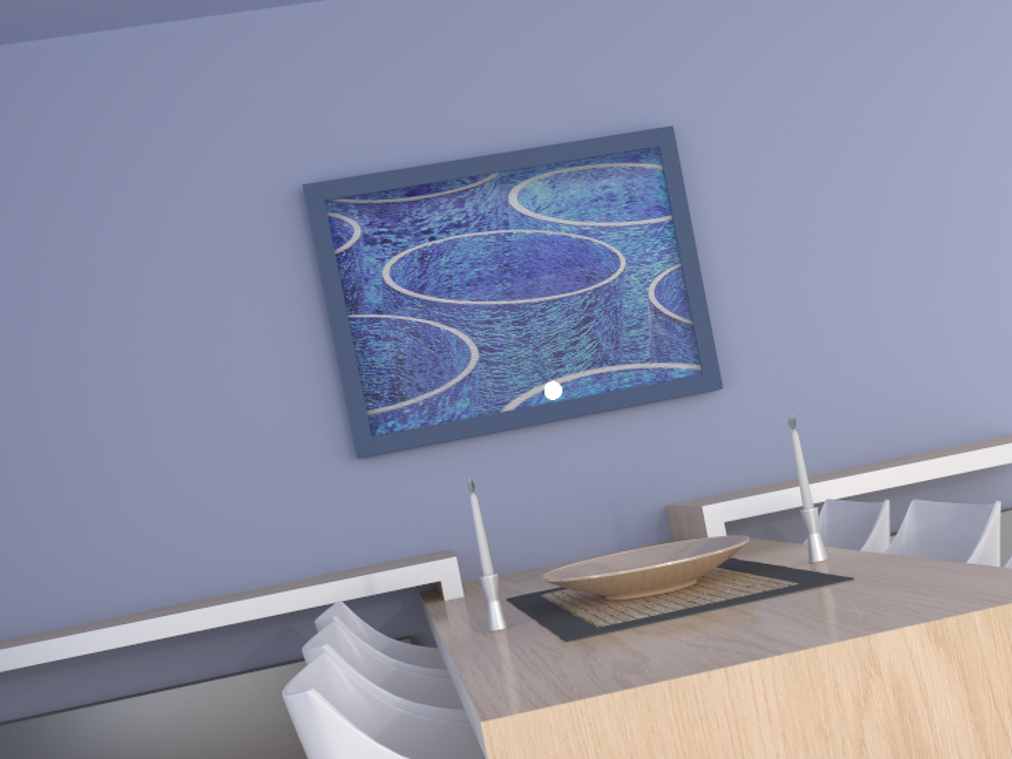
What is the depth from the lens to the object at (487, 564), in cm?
272.6
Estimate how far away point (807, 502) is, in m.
2.808
